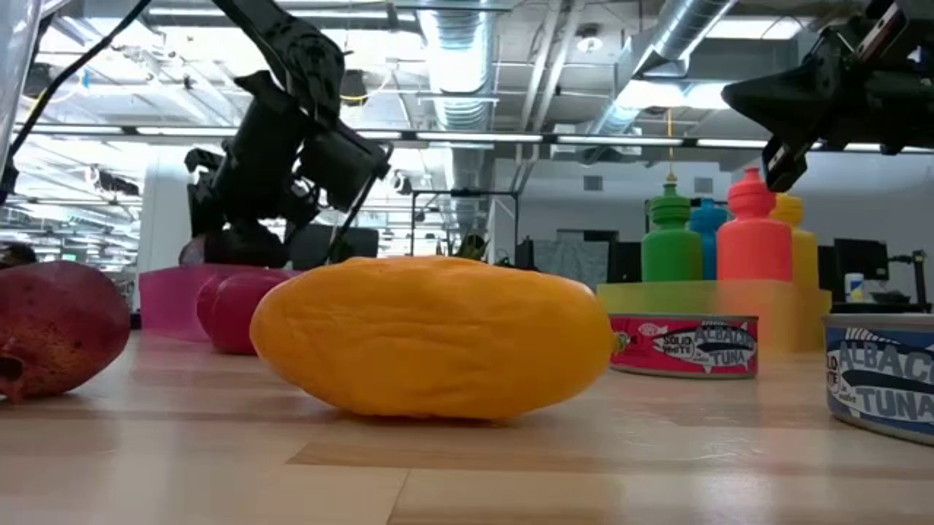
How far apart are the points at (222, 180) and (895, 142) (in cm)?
58.9
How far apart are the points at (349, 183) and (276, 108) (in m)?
0.092
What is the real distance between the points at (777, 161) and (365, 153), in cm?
40.0
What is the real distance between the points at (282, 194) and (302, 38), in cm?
15.2
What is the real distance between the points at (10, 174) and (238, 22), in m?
0.241
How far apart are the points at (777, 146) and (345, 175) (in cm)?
42.9
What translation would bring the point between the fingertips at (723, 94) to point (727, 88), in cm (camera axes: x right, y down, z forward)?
0.2, -0.4, -0.3
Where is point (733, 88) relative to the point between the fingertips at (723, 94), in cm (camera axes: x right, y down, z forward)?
0.6, -0.3, -0.5
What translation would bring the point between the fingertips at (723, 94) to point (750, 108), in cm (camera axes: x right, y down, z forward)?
1.9, 1.5, -0.8
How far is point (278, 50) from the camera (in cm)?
44.6
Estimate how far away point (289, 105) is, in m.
0.450
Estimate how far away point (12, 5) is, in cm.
39.2
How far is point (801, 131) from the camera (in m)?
0.393
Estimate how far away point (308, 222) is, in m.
0.535
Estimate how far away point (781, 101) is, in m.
0.382
